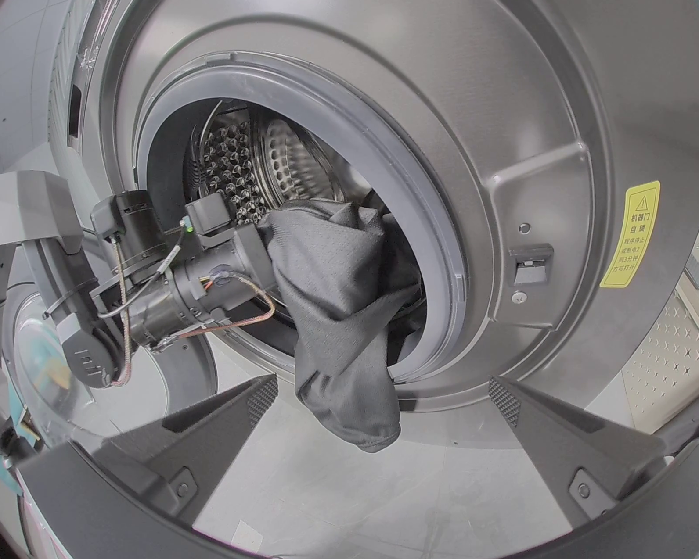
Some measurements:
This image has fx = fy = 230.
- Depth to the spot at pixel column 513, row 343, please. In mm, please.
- About 129 millimeters.
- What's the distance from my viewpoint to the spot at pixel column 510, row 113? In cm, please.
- About 5.3 centimeters.
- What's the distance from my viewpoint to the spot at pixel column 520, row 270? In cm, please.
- About 9.3 centimeters.
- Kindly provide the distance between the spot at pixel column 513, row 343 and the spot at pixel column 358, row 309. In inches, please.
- About 4.3 inches.
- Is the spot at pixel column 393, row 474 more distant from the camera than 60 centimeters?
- No.
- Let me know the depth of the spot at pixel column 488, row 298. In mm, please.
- About 112 millimeters.
